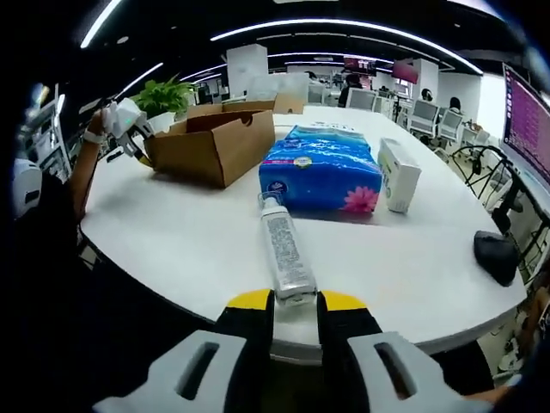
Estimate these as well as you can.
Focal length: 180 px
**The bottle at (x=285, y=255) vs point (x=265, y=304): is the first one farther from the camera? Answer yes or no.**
yes

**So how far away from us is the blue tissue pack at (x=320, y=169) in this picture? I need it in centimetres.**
18.2 centimetres

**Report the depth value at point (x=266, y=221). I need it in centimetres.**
16.1 centimetres

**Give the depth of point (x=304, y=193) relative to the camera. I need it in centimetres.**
19.9 centimetres

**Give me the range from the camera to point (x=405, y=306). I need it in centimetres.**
11.5 centimetres

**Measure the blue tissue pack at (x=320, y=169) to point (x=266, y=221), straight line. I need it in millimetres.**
77 millimetres

